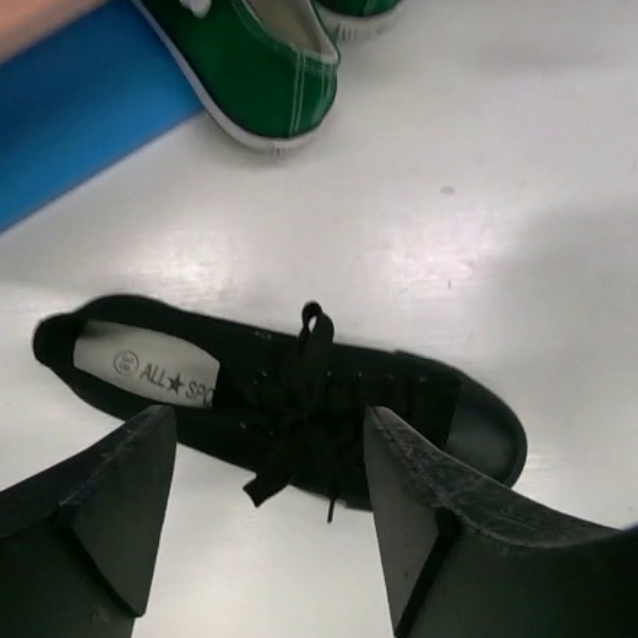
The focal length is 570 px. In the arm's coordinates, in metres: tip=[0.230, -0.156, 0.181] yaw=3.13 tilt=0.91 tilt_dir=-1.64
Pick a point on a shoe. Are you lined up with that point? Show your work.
Shoe: pixel (268, 401)
Going straight down, the gripper lands at: (261, 396)
Gap right in the picture ≈ 0.003 m
Gap up in the picture ≈ -0.003 m
Picture right, in the arm's axes = (cos(yaw), sin(yaw)) = (cos(3.13), sin(3.13)) = (-1.000, 0.012)
Picture up, in the arm's axes = (-sin(yaw), cos(yaw)) = (-0.012, -1.000)
Move = gap right × picture right + gap up × picture up = 0.003 × (-1.000, 0.012) + (-0.003) × (-0.012, -1.000) = (-0.003, 0.003) m
Target = tip + move = (0.230, -0.156) + (-0.003, 0.003) = (0.227, -0.153) m
Length of the move = √((-0.003)² + 0.003²) = 0.004 m
Lined up (within 0.02 m)? 0.004 < 0.02, so yes
